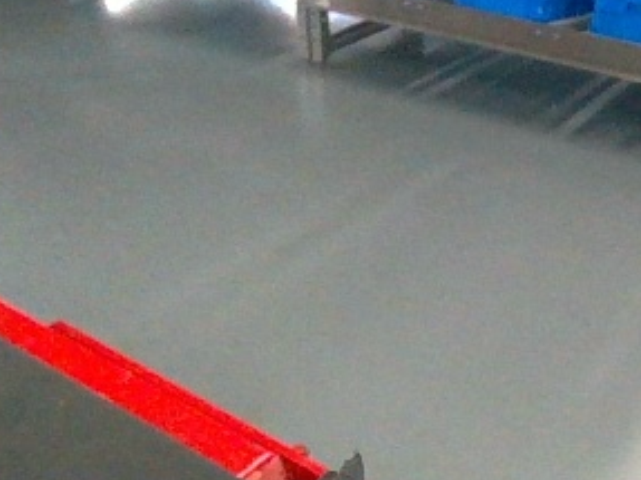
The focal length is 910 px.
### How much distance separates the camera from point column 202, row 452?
It's about 56.9 cm away.

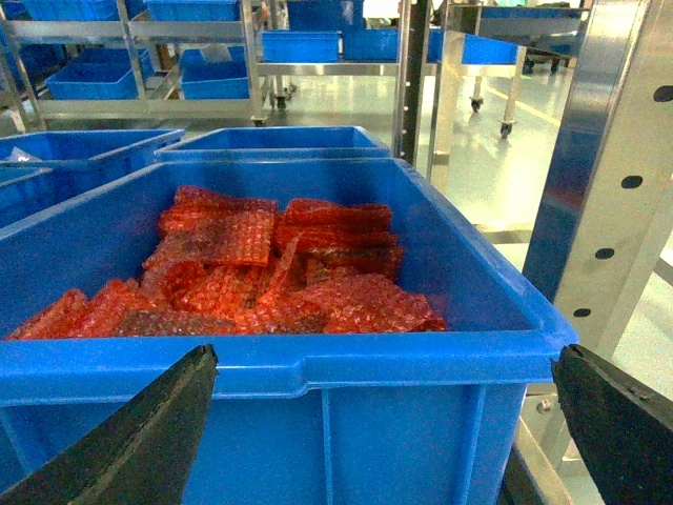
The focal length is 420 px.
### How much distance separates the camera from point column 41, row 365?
It's about 16.2 cm away.

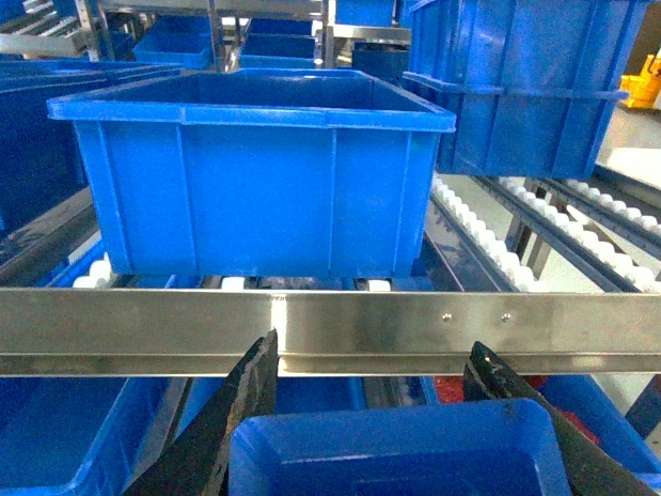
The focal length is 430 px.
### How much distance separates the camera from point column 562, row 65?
It's about 77.0 cm away.

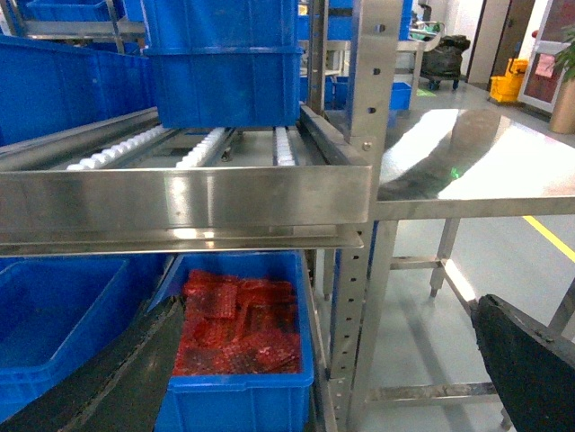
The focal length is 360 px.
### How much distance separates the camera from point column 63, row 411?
It's about 6.1 cm away.

